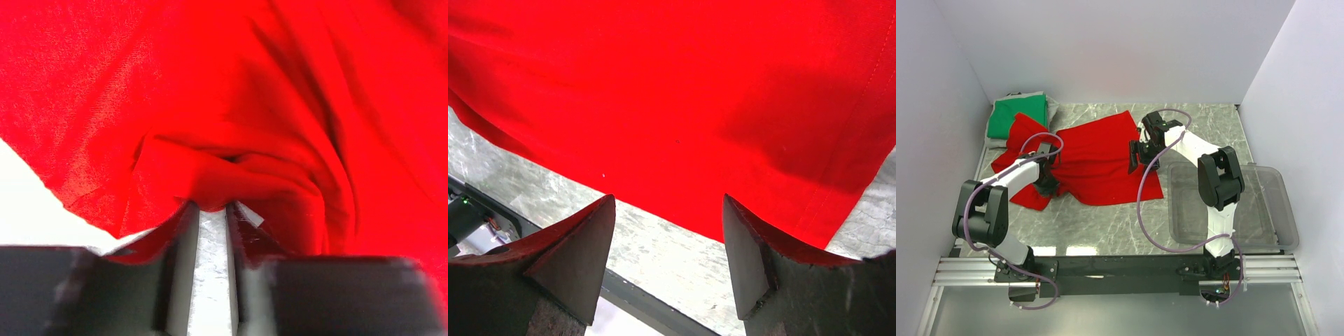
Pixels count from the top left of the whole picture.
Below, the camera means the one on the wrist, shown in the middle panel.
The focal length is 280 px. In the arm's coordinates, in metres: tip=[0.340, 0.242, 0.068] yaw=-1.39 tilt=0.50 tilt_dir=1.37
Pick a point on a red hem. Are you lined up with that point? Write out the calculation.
Red hem: pixel (845, 133)
Going straight down, the gripper lands at: (704, 150)
Error right in the image ≈ 0.074 m
Error up in the image ≈ 0.034 m
Image right, in the arm's axes = (cos(yaw), sin(yaw)) = (cos(-1.39), sin(-1.39)) = (0.180, -0.984)
Image up, in the arm's axes = (-sin(yaw), cos(yaw)) = (0.984, 0.180)
Move = error right * image right + error up * image up = 0.074 * (0.180, -0.984) + 0.034 * (0.984, 0.180) = (0.047, -0.067) m
Goal = tip + move = (0.340, 0.242) + (0.047, -0.067) = (0.387, 0.175) m
Length of the move = sqrt(0.047^2 + (-0.067)^2) = 0.082 m
Lined up (within 0.02 m)? 0.082 >= 0.02, so no
